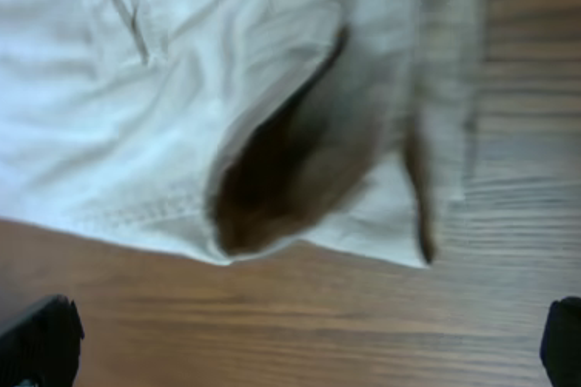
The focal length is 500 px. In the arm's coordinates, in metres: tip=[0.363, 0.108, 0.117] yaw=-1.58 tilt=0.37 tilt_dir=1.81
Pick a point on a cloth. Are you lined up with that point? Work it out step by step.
Cloth: at (177, 33)
Where the gripper would land: (427, 80)
Gap right in the picture ≈ -0.114 m
Gap up in the picture ≈ 0.006 m
Picture right, in the arm's axes = (cos(yaw), sin(yaw)) = (cos(-1.58), sin(-1.58)) = (-0.009, -1.000)
Picture up, in the arm's axes = (-sin(yaw), cos(yaw)) = (1.000, -0.009)
Move = gap right × picture right + gap up × picture up = -0.114 × (-0.009, -1.000) + 0.006 × (1.000, -0.009) = (0.007, 0.114) m
Target = tip + move = (0.363, 0.108) + (0.007, 0.114) = (0.370, 0.222) m
Length of the move = √(0.007² + 0.114²) = 0.114 m
Lined up (within 0.02 m)? 0.114 ≥ 0.02, so no
